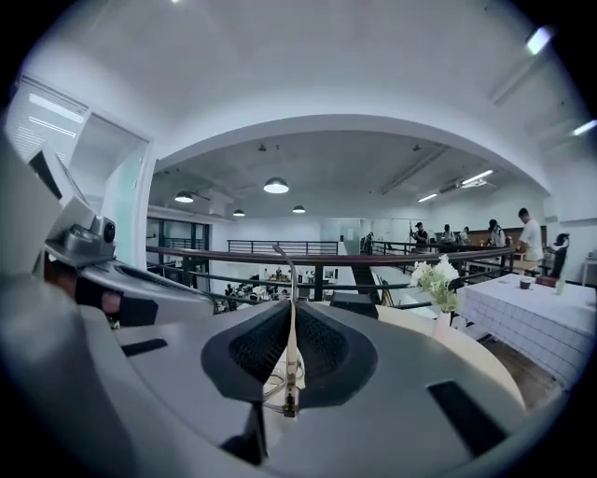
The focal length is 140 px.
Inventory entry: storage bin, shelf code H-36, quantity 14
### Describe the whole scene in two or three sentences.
A fisheye view looks out over a railing in a bright, white-walled indoor space with hanging lamps and a lower level beyond. Grey and black equipment fills the foreground, and to the right there are white flowers and a table with a checked cloth. Several people are gathered in the background on the right.

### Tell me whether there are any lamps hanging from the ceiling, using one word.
Yes

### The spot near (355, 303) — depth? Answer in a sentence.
The image puts the spot near (355, 303) at a depth of 55.7 centimeters.

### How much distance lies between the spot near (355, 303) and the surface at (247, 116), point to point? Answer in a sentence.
The distance of the spot near (355, 303) from the surface at (247, 116) is about 166.6 centimeters.

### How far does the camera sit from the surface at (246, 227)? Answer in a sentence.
The distance between the lens and the surface at (246, 227) is 651.3 centimeters.

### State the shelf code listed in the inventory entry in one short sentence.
The shelf code is H-36.

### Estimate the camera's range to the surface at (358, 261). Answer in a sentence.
The distance from the camera to the surface at (358, 261) is 92.5 centimeters.

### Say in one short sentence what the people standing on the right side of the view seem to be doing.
They seem to be standing and working around tables on the upper level.

